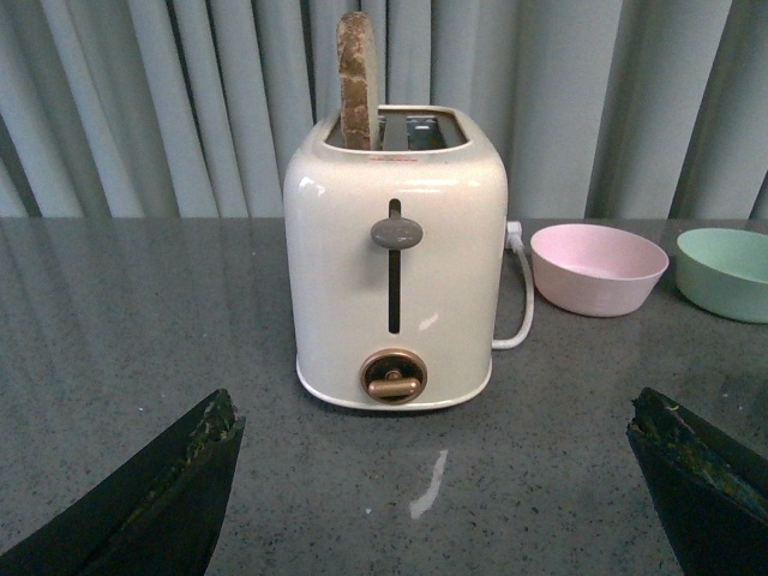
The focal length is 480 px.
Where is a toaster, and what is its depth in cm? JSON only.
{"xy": [396, 228], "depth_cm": 21.5}
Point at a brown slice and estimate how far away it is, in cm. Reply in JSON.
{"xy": [355, 41], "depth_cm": 27.8}
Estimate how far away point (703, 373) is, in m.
0.344
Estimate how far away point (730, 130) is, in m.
0.565
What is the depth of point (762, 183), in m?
0.601
